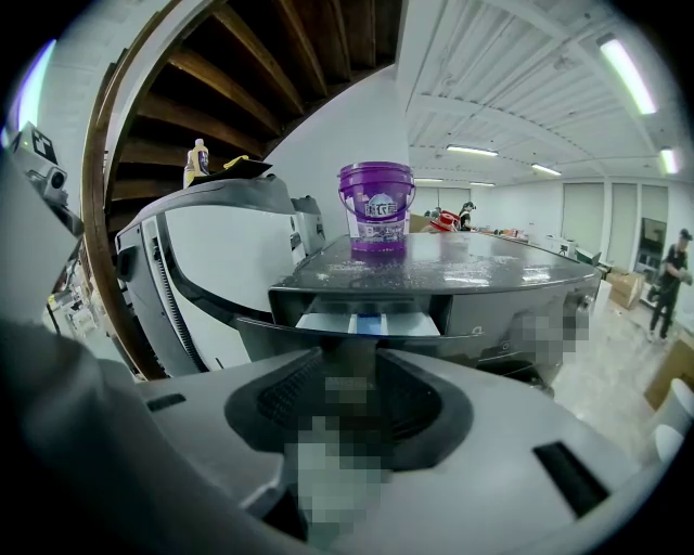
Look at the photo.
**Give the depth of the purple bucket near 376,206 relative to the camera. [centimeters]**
About 30.4 centimeters.

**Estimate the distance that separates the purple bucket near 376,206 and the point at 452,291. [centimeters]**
About 22.2 centimeters.

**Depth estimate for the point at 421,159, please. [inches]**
About 152.7 inches.

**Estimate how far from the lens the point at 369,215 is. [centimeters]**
About 31.6 centimeters.

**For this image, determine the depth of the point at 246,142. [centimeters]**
About 106.1 centimeters.

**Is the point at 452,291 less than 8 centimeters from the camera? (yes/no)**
No.

